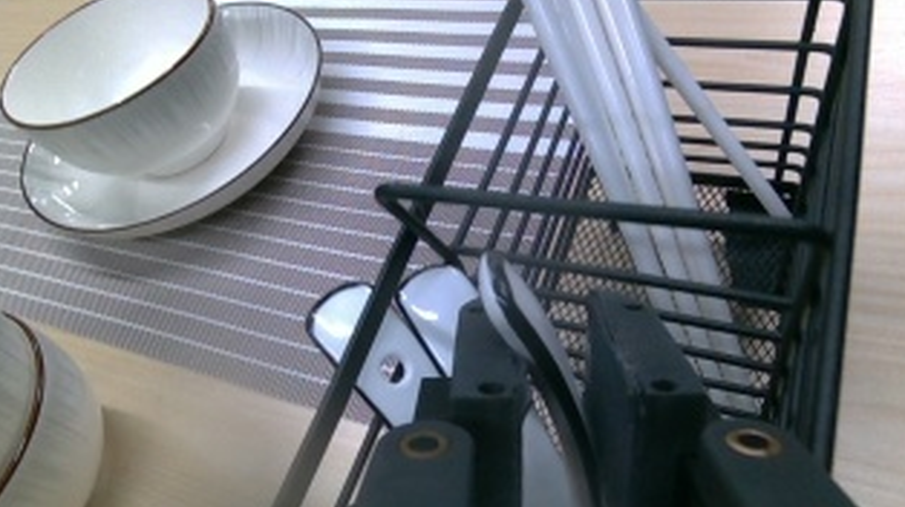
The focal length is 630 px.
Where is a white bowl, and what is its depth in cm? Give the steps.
Position in the image: (125, 128)
Edges: (35, 137), (228, 40)
Apparent span = √((228 − 35)² + (137 − 40)²) = 216 px
Physical span ≈ 10.0 cm
Depth = focal length × physical span ÷ apparent span = 630 × 10.0 ÷ 216 = 29.2 cm
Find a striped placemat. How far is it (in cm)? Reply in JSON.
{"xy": [197, 298], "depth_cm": 30.8}
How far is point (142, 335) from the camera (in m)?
0.303
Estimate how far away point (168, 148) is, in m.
0.310
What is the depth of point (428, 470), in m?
0.066
